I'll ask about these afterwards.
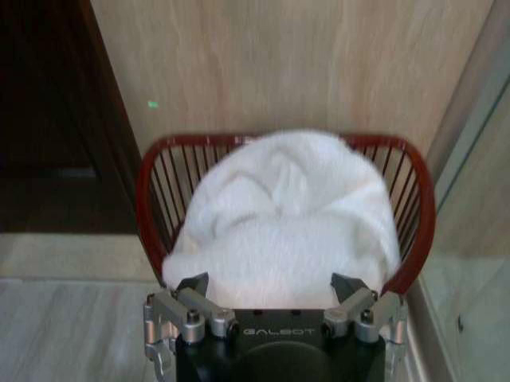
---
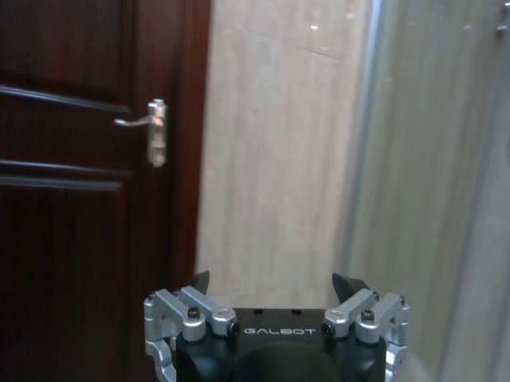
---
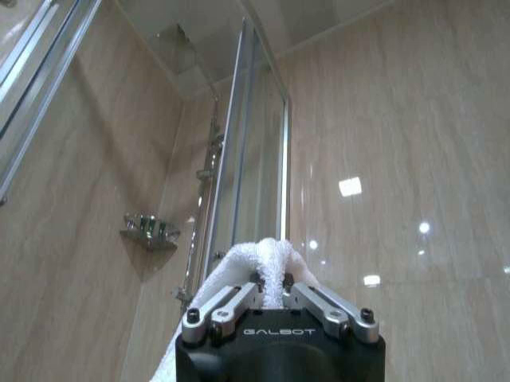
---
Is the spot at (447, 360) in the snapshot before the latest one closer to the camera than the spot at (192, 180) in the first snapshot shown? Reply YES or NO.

NO

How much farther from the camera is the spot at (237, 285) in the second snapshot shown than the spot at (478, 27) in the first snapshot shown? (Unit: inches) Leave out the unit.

20.3

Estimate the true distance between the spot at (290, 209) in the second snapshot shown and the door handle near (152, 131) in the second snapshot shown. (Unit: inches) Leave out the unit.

18.4

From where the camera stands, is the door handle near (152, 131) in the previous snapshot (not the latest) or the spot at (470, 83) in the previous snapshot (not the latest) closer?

door handle near (152, 131) in the previous snapshot (not the latest)

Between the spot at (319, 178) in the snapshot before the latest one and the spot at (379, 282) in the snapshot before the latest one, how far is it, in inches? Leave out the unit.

17.0

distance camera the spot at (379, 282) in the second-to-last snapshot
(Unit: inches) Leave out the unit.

40.6

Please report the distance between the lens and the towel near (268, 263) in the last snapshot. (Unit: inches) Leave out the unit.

8.2

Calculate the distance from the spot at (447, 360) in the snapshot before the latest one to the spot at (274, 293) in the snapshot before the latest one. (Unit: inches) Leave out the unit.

40.6

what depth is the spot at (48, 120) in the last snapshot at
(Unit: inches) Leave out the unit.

46.8

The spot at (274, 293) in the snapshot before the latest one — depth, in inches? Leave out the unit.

35.4

